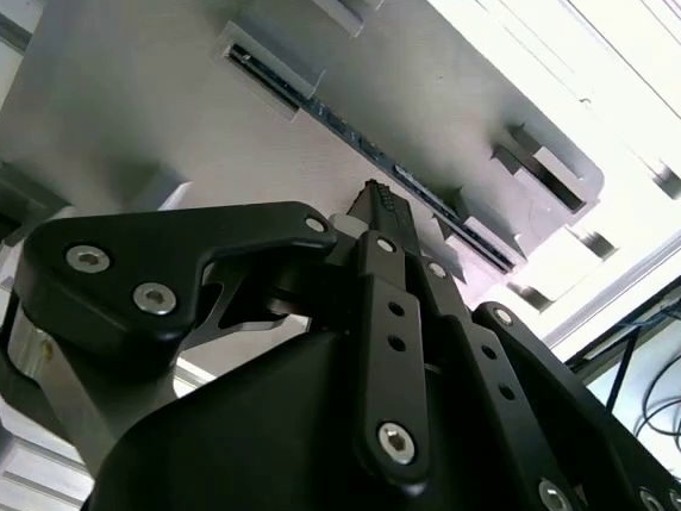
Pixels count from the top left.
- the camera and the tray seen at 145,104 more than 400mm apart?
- No.
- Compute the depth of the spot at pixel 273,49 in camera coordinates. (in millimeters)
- Its depth is about 172mm.
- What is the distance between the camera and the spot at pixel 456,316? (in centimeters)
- 10.7cm.
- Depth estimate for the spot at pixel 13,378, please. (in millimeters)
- Depth: 85mm.
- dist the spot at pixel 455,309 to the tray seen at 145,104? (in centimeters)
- The distance is about 14.8cm.
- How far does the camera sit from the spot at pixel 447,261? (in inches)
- The spot at pixel 447,261 sits about 8.5in away.
